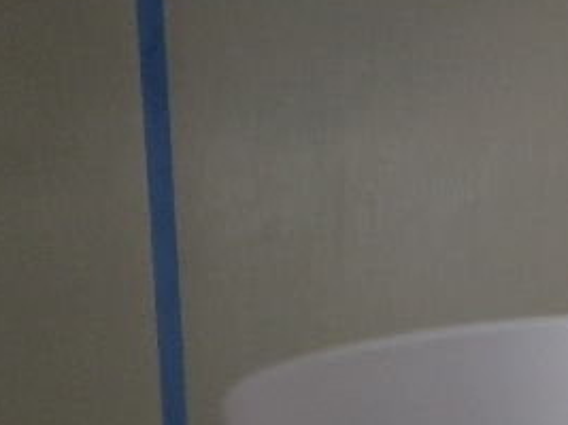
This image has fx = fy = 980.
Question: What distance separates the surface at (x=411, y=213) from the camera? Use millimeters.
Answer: 440

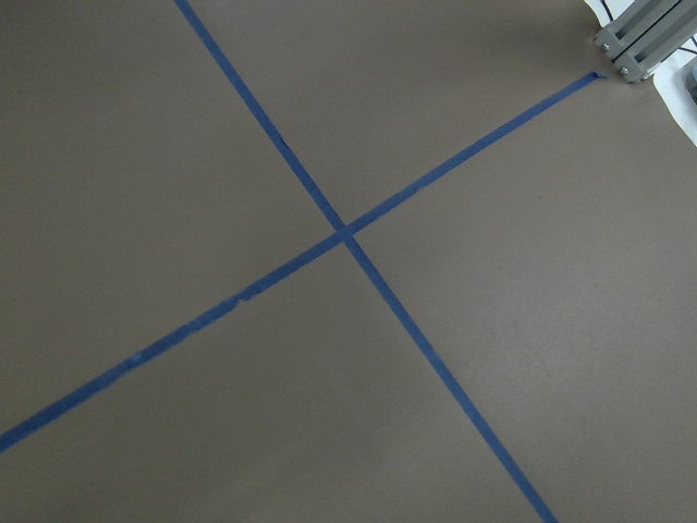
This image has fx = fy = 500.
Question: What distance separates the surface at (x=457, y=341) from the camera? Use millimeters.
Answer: 418

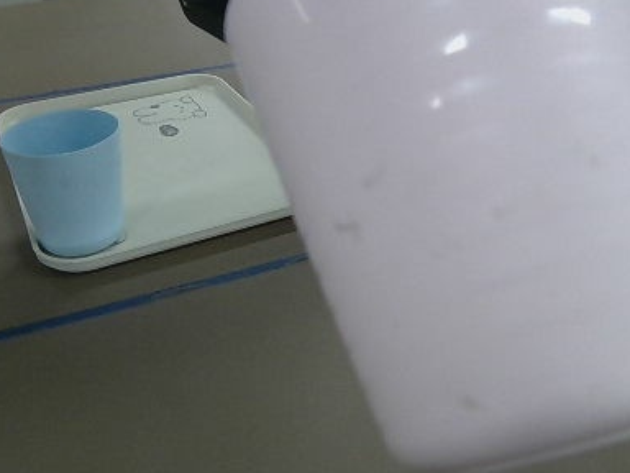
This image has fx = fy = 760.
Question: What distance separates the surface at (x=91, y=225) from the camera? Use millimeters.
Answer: 516

